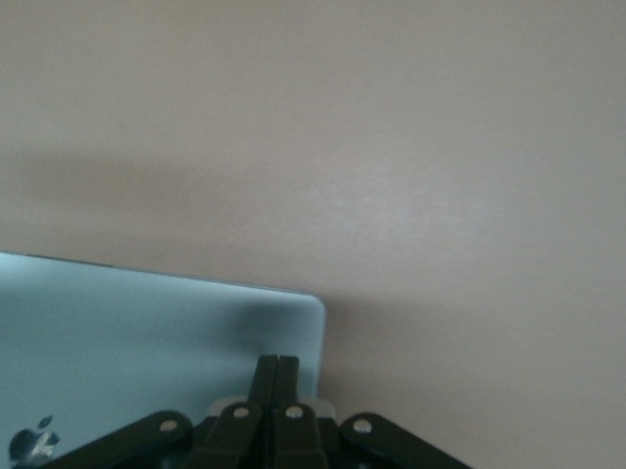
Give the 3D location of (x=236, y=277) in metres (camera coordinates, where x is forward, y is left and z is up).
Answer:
(0.239, 0.044, -0.025)

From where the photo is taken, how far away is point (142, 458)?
0.321ft

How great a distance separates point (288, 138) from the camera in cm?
24.3

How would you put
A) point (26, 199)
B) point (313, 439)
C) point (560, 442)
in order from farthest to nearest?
1. point (26, 199)
2. point (560, 442)
3. point (313, 439)

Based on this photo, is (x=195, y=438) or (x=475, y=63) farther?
(x=475, y=63)

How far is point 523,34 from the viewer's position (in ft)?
0.79

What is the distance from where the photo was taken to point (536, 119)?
9.33 inches

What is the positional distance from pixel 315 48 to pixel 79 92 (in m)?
0.15

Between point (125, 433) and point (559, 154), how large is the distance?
248 millimetres

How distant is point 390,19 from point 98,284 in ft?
0.75

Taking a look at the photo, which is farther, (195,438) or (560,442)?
(560,442)

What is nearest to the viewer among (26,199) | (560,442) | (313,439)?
(313,439)

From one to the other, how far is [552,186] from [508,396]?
0.394ft

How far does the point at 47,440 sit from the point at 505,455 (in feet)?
0.84

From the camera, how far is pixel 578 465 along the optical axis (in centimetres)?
22.5

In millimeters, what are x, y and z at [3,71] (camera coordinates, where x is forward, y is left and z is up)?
(254, 194, 102)

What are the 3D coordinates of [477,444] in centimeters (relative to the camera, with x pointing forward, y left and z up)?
(22.8, -9.0, -11.6)

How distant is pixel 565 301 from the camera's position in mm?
230

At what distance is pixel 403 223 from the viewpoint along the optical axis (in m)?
0.24

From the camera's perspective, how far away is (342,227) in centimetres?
23.9

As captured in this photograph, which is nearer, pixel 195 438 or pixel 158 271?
pixel 195 438

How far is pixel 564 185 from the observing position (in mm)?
234

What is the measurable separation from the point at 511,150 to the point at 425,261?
0.08 metres
